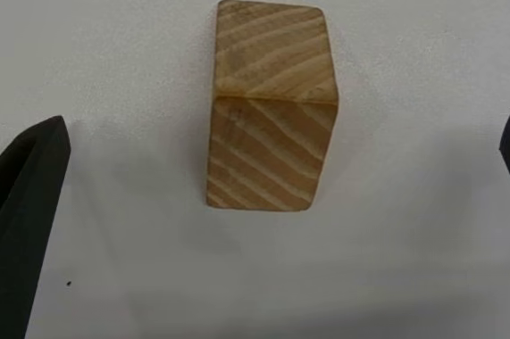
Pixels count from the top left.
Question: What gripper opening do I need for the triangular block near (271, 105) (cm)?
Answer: Roughly 2.5 centimeters.

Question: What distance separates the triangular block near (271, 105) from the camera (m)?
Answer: It's about 0.111 meters away.

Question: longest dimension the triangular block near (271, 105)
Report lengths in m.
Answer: That's around 0.047 meters.

